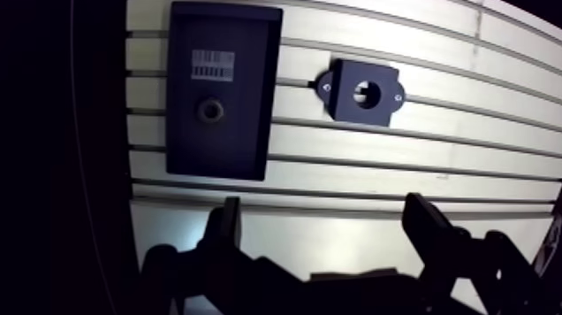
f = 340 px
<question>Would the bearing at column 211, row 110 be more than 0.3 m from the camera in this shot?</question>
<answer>yes</answer>
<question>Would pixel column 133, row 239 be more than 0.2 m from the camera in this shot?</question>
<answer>yes</answer>
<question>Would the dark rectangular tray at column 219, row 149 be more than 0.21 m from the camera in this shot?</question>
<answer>yes</answer>
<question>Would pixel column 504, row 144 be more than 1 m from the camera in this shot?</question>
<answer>no</answer>
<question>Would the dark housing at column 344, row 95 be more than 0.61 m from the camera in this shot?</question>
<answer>no</answer>
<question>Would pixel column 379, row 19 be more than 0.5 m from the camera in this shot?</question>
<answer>no</answer>
